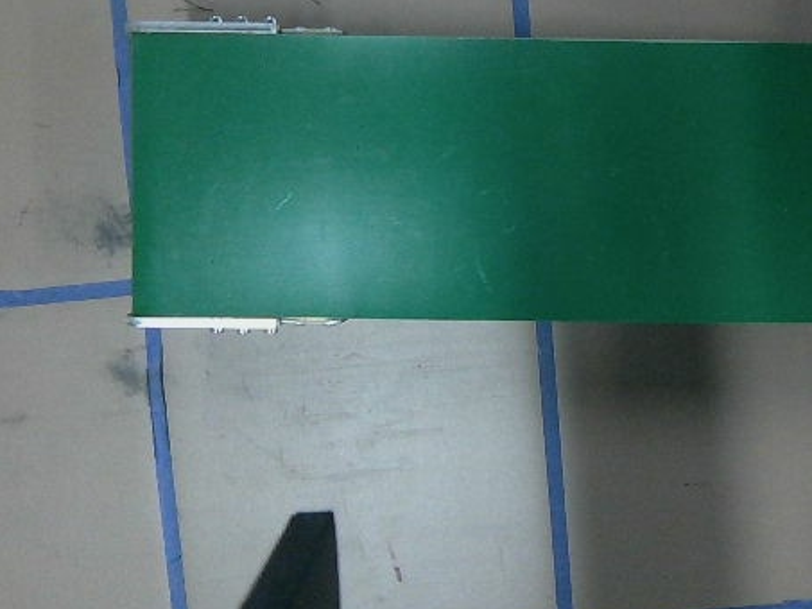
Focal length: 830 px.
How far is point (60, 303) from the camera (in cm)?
51.4
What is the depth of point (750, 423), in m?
0.521
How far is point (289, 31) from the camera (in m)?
0.437
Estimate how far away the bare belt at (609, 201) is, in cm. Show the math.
True size ≈ 15.0 cm
Edges: (609, 322), (611, 42)
Size in the image = √((611 - 609)² + (322 - 42)²) = 280 px
Depth = focal length · true size / size in the image = 830 · 15.0 / 280 = 44.5 cm
